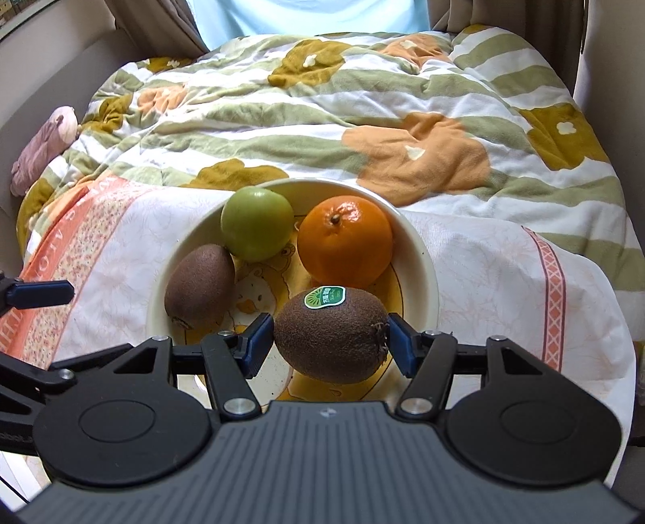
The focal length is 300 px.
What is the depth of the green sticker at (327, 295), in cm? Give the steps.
Real size ≈ 1.9 cm
Edge pixels: (304, 300), (345, 292)
Size in pixels = √((345 − 304)² + (300 − 292)²) = 42 px
Depth = focal length × real size ÷ size in pixels = 300 × 1.9 ÷ 42 = 13.6 cm
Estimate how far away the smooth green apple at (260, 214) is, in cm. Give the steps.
Real size ≈ 5.2 cm
Edge pixels: (239, 258), (272, 191)
Size in pixels = √((272 − 239)² + (258 − 191)²) = 75 px
Depth = focal length × real size ÷ size in pixels = 300 × 5.2 ÷ 75 = 20.8 cm
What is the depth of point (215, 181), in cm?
60.1
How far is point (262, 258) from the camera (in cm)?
21.0
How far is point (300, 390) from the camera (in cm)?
17.2
